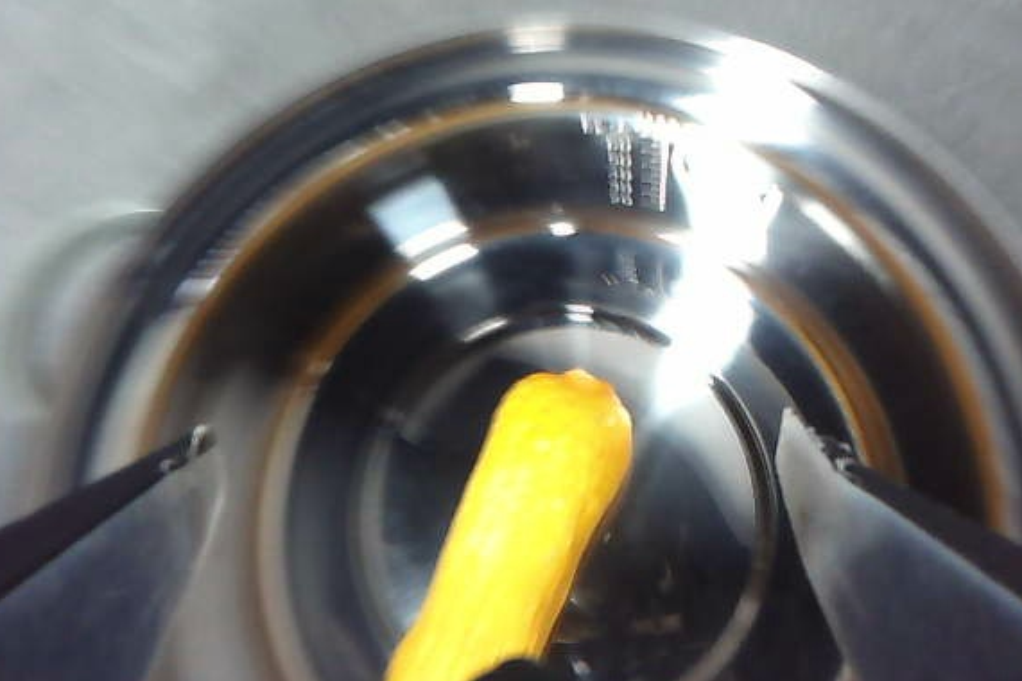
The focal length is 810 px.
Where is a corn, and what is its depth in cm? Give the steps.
Position in the image: (520, 540)
Endpoints: (446, 535), (570, 587)
Span in the image = √((570 - 446)² + (587 - 535)²) = 134 px
Real span ≈ 3.6 cm
Distance from the camera = focal length · real span / span in the image = 810 · 3.6 / 134 = 21.8 cm
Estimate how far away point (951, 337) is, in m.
0.17
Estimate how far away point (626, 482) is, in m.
0.26
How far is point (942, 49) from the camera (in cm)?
33.4
